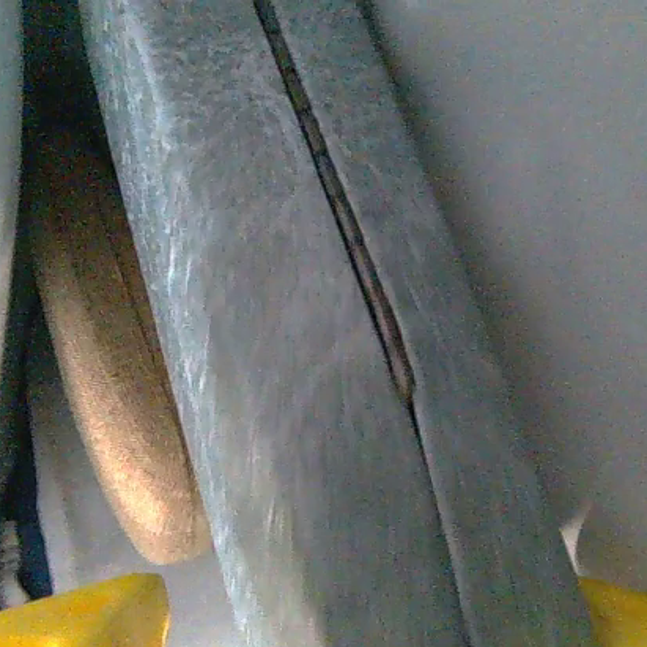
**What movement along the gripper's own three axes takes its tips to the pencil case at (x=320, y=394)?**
left 0.5 centimeters; up 3.9 centimeters; back 0.5 centimeters

